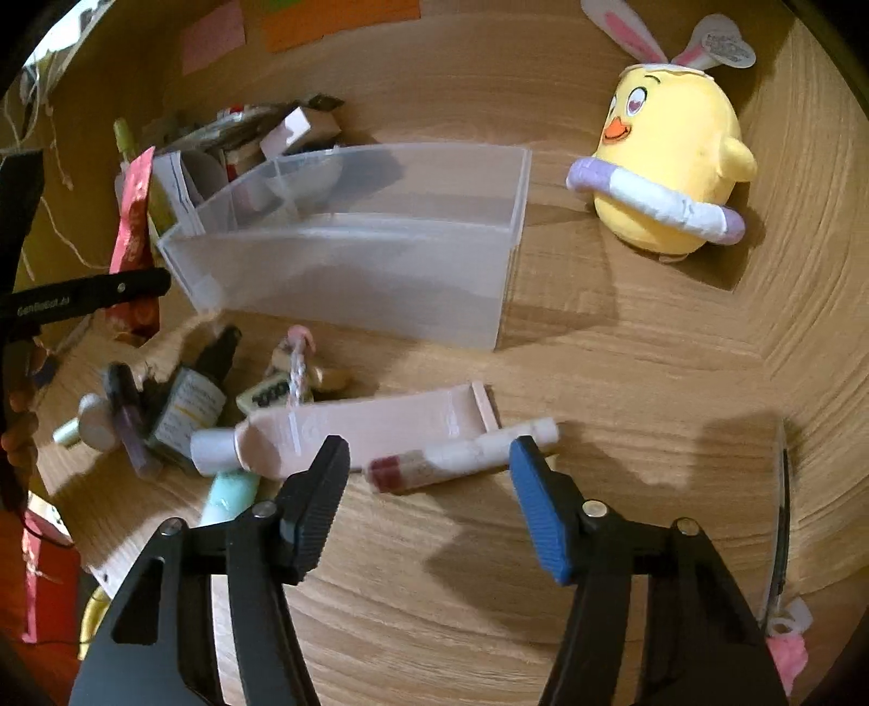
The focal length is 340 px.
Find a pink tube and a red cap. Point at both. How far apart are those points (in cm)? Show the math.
Pink tube: pixel (359, 429), depth: about 14.6 cm
Red cap: pixel (386, 473), depth: about 13.1 cm
Offset in the image plane: about 2.1 cm
Depth offset = 14.6 - 13.1 = 1.5 cm
Total distance = sqrt(offset in the image plane^2 + depth offset^2) = sqrt(2.1^2 + 1.5^2) = 2.6 cm
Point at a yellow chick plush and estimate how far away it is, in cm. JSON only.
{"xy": [668, 180], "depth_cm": 15.9}
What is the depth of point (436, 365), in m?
0.184
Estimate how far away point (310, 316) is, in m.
0.212
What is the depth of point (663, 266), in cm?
22.9
